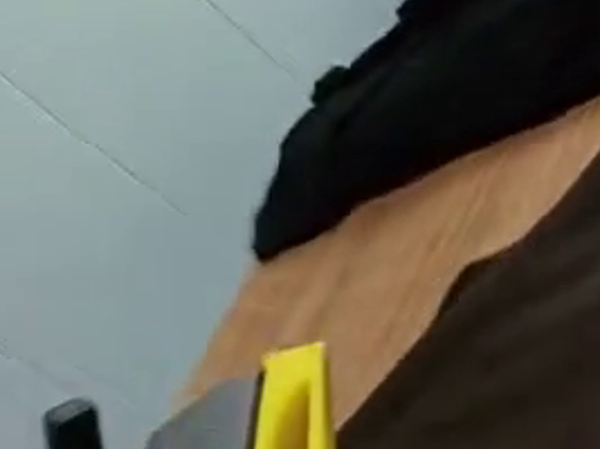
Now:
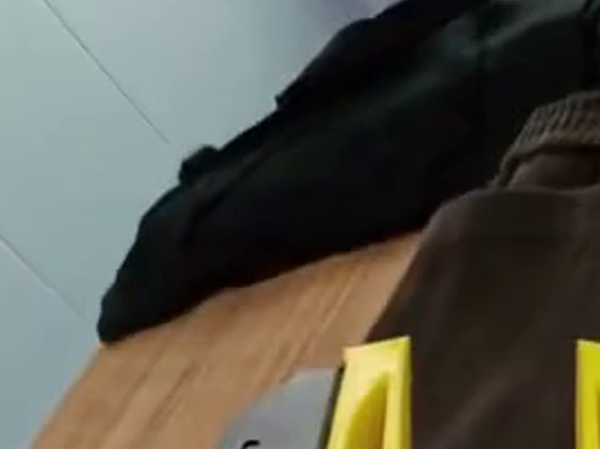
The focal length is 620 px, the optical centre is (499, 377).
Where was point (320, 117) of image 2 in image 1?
[442, 25]
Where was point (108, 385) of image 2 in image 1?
[268, 299]
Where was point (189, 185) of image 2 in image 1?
[323, 105]
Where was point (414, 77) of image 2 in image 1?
out of view
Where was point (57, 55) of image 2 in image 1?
[171, 6]
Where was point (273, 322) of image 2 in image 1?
[420, 220]
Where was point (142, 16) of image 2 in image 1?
out of view
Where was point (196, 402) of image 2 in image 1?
[354, 302]
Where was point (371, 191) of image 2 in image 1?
[504, 86]
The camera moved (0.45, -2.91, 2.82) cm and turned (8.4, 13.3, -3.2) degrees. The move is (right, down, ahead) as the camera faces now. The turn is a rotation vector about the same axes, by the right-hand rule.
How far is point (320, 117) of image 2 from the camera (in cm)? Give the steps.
Match in image 1: (442, 25)
Lens distortion: too large to triangulate
Estimated depth ≈ 74.0 cm
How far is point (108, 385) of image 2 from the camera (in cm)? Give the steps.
Match in image 1: (268, 299)
Lens distortion: too large to triangulate
Estimated depth ≈ 83.4 cm
